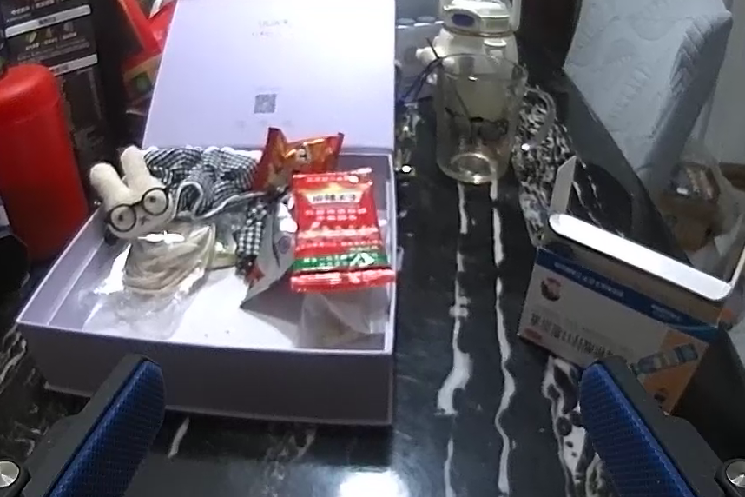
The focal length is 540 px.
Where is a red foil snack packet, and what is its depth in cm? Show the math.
Location: (308, 155)
Endpoints: (260, 158), (334, 165)
Span in pixels = sqrt((334 - 260)^2 + (165 - 158)^2) = 74 px
Actual span: about 5.8 cm
Distance = focal length * actual span / span in pixels = 540 * 5.8 / 74 = 42.3 cm
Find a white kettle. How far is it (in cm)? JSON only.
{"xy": [477, 14], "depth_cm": 53.7}
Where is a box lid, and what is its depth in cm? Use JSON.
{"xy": [285, 3], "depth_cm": 49.1}
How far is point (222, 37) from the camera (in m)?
0.479
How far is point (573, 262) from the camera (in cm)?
29.2
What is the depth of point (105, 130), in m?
0.489
